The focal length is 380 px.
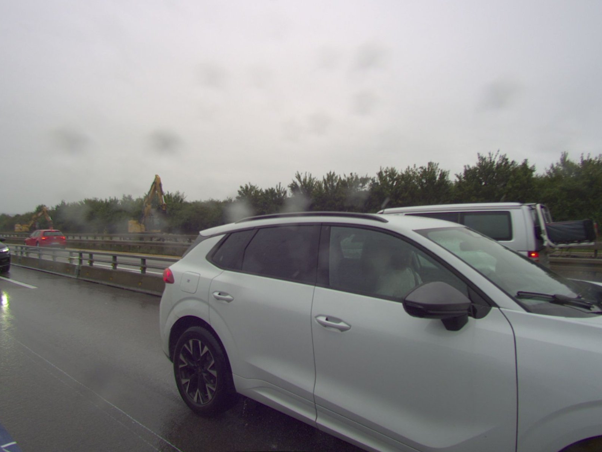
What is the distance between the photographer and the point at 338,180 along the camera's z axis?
47019 mm

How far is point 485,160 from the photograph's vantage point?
36.6m

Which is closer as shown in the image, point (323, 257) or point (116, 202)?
point (323, 257)

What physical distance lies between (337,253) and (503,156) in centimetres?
3632

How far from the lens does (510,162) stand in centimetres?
3464

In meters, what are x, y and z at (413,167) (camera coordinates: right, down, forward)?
(11.85, -6.04, 40.60)

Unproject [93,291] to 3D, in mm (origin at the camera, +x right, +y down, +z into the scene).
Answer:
(-6005, 1836, 10450)

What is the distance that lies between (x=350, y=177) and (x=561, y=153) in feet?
67.1

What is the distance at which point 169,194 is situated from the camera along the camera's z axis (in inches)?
2584

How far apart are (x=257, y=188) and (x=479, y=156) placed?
29.3m

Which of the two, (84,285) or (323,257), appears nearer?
(323,257)

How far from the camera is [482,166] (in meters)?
35.9

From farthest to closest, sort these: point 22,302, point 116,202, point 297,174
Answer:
point 116,202 > point 297,174 > point 22,302

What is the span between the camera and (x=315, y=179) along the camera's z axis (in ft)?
161

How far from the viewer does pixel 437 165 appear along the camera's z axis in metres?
39.2

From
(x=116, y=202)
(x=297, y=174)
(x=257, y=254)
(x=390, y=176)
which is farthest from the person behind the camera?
(x=116, y=202)

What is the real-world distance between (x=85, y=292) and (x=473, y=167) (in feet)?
114

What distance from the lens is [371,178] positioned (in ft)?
141

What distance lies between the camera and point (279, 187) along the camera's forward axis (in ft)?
173

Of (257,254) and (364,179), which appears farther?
(364,179)

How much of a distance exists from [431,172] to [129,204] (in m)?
59.8

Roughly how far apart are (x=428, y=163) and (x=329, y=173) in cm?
1247

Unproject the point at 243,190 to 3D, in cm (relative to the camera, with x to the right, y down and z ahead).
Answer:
(-845, -503, 5459)
